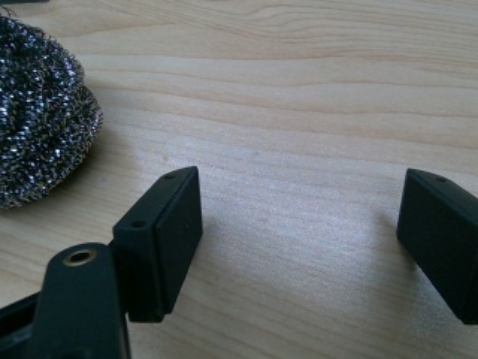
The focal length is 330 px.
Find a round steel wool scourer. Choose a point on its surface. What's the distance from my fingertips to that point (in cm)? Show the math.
Where the fingertips would meet: at (300, 198), depth ≈ 11.2 cm
Round steel wool scourer: at (29, 112), depth ≈ 8.5 cm
Forward = object depth − fingertip depth = 8.5 − 11.2 = -2.7 cm
Right of the fingertips ≈ -7.3 cm
Down from the fingertips ≈ -2.4 cm
Straight-line distance = √(forward² + right² + down²) = √((-2.7)² + (-7.3)² + (-2.4)²) = 8.1 cm
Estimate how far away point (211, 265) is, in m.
0.101
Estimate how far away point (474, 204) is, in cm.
7.1
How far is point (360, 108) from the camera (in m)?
0.132
